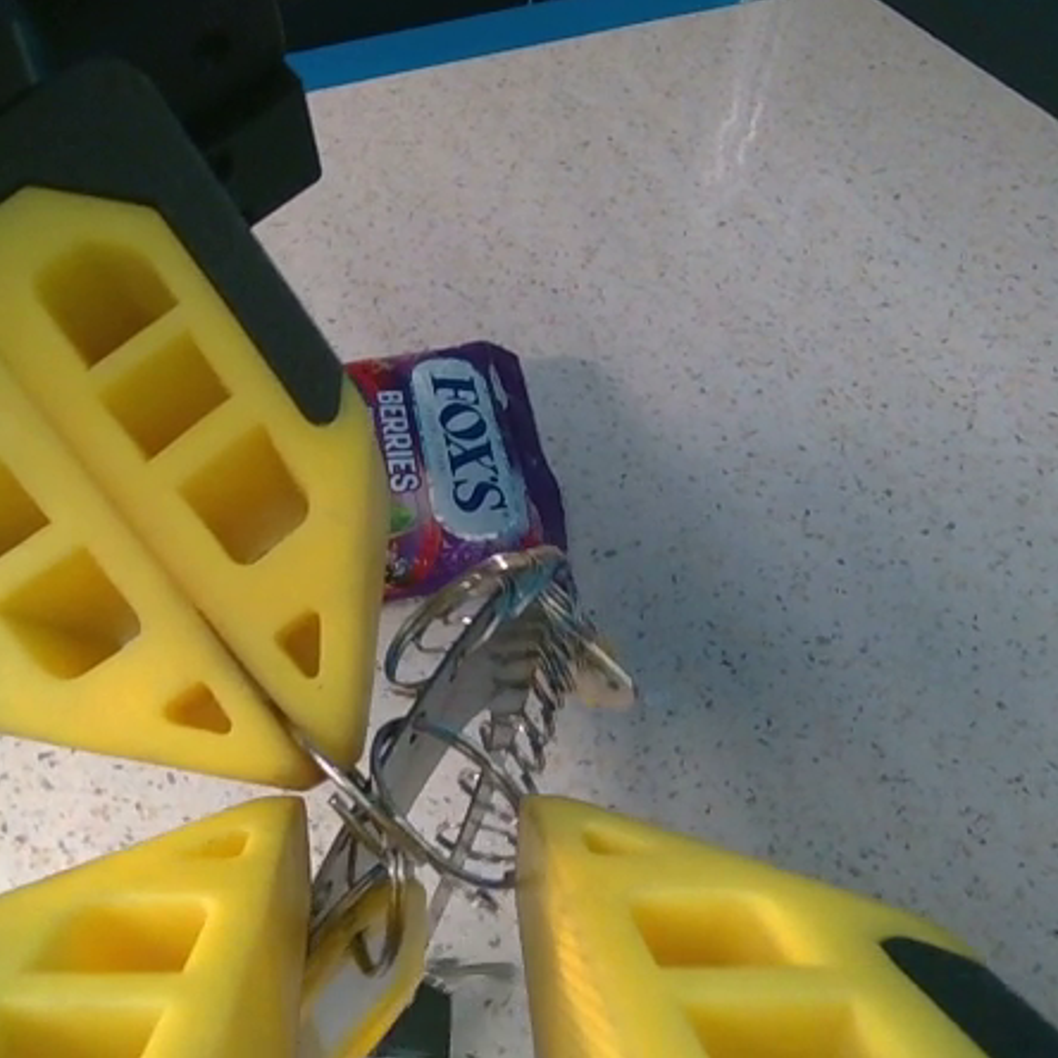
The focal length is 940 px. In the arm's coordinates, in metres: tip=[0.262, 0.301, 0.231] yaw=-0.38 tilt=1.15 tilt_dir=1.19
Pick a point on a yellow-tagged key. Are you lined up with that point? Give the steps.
Yellow-tagged key: at (351, 963)
Where the gripper would land, going straight down: (413, 868)
Offset right in the image ≈ -0.006 m
Offset up in the image ≈ -0.009 m
Image right, in the arm's axes = (cos(yaw), sin(yaw)) = (cos(-0.38), sin(-0.38)) = (0.929, -0.371)
Image up, in the arm's axes = (-sin(yaw), cos(yaw)) = (0.371, 0.929)
Move = offset right * image right + offset up * image up = -0.006 * (0.929, -0.371) + (-0.009) * (0.371, 0.929) = (-0.009, -0.006) m
New position = tip + move = (0.262, 0.301) + (-0.009, -0.006) = (0.253, 0.295) m
Length of the move = sqrt((-0.009)^2 + (-0.006)^2) = 0.011 m
Lined up (within 0.02 m)? 0.011 < 0.02, so yes
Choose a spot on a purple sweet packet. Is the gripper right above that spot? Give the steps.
Purple sweet packet: at (439, 461)
Where the gripper would land, going straight down: (413, 868)
Offset right in the image ≈ 0.013 m
Offset up in the image ≈ 0.214 m
Image right, in the arm's axes = (cos(yaw), sin(yaw)) = (cos(-0.38), sin(-0.38)) = (0.929, -0.371)
Image up, in the arm's axes = (-sin(yaw), cos(yaw)) = (0.371, 0.929)
Move = offset right * image right + offset up * image up = 0.013 * (0.929, -0.371) + 0.214 * (0.371, 0.929) = (0.091, 0.194) m
New position = tip + move = (0.262, 0.301) + (0.091, 0.194) = (0.353, 0.495) m
Length of the move = sqrt(0.091^2 + 0.194^2) = 0.214 m
Lined up (within 0.02 m)? 0.214 >= 0.02, so no
